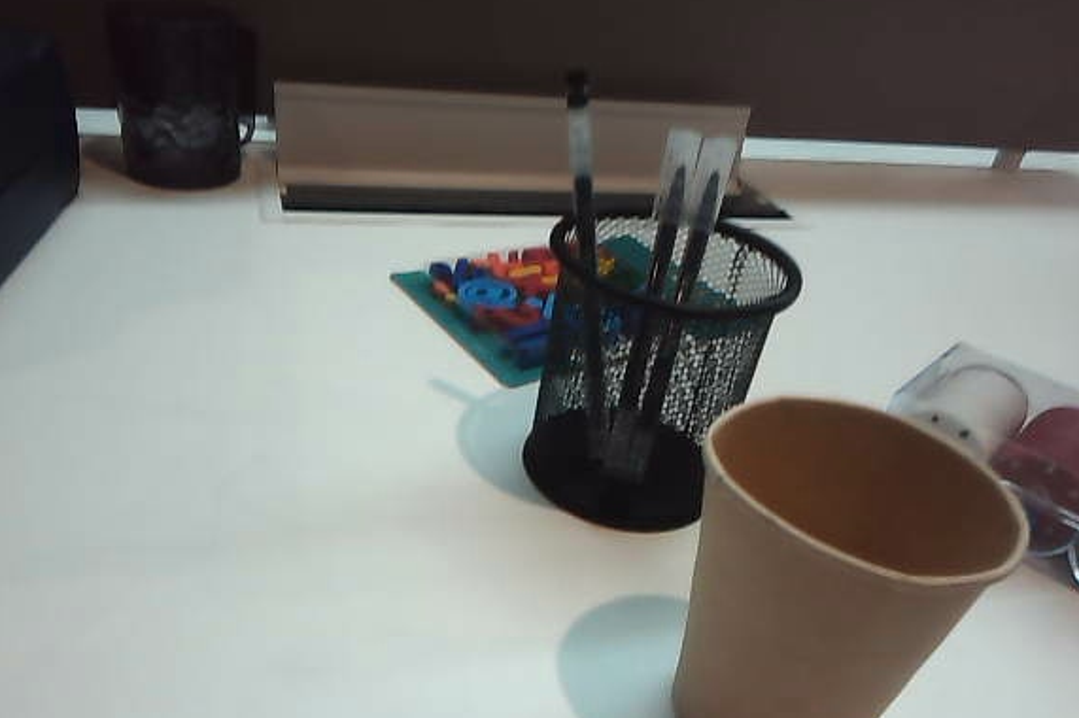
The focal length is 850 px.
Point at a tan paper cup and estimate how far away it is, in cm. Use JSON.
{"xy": [853, 533], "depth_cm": 25.6}
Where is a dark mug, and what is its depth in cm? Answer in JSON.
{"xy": [182, 57], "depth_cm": 52.5}
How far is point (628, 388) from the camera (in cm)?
30.6
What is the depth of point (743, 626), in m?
0.22
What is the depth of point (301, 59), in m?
0.62
